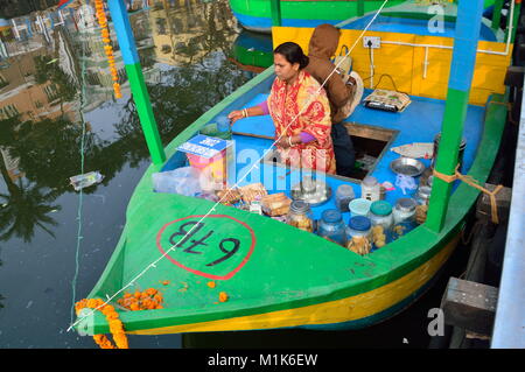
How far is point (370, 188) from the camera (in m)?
3.387
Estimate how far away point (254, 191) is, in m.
3.645
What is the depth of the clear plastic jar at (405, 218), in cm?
322.7
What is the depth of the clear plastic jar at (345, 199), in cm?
344.1
